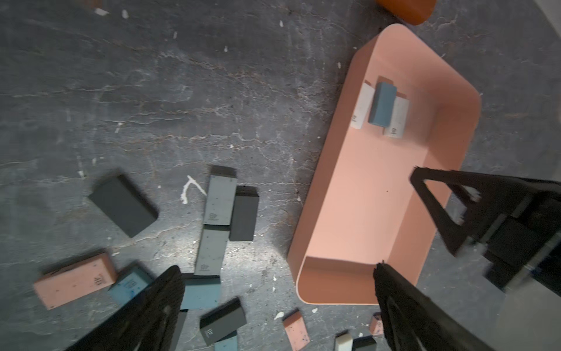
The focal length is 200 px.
How far is the fingertip position from the box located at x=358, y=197? Round it. Reply in plain English. Close to 18cm.
